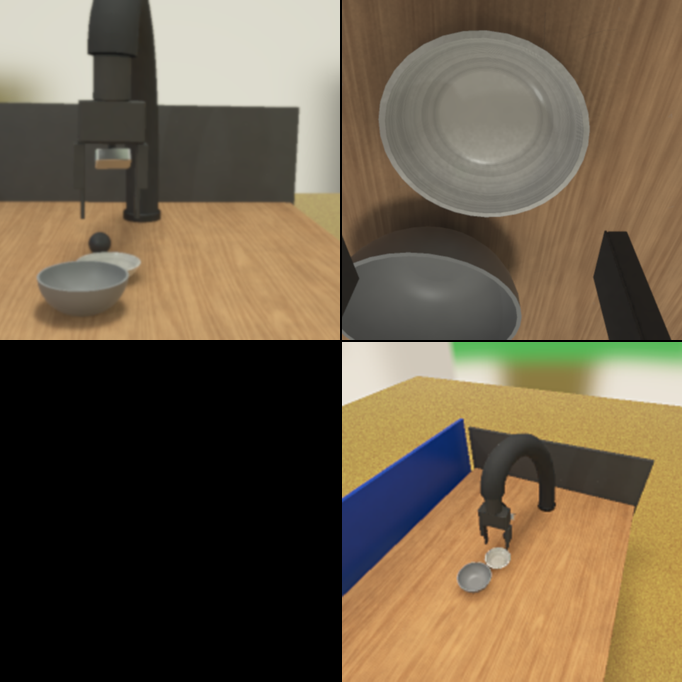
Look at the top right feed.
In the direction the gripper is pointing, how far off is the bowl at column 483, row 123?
~10 cm

